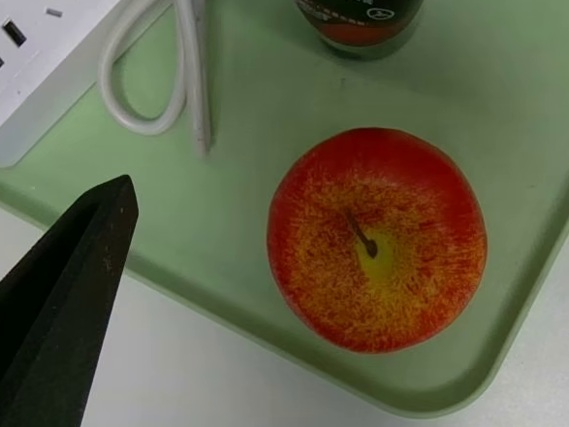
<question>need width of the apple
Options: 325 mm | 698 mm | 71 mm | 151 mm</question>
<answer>71 mm</answer>
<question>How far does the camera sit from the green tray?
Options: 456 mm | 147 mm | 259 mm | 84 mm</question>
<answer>259 mm</answer>
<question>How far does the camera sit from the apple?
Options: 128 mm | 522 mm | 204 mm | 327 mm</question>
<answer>204 mm</answer>
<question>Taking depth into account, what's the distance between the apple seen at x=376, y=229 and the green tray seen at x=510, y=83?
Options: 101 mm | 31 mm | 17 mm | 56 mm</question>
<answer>101 mm</answer>
